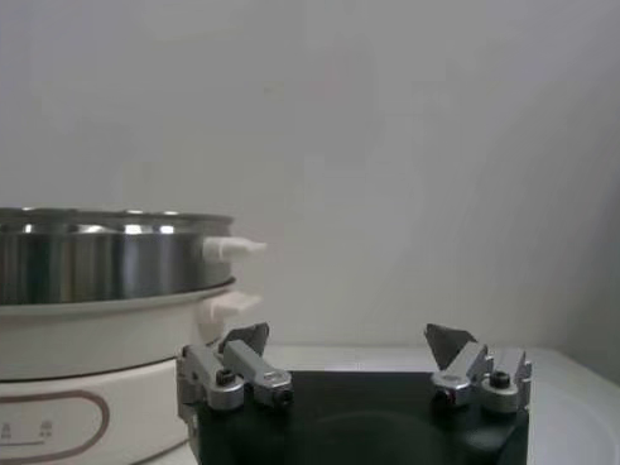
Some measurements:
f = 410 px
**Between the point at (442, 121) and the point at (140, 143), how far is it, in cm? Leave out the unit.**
55.2

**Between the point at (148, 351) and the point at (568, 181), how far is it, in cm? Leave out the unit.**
76.8

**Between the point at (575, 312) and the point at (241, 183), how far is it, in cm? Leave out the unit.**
68.0

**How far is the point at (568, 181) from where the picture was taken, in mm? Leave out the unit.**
755

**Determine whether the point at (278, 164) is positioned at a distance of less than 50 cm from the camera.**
no

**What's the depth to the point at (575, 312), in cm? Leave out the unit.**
76.9

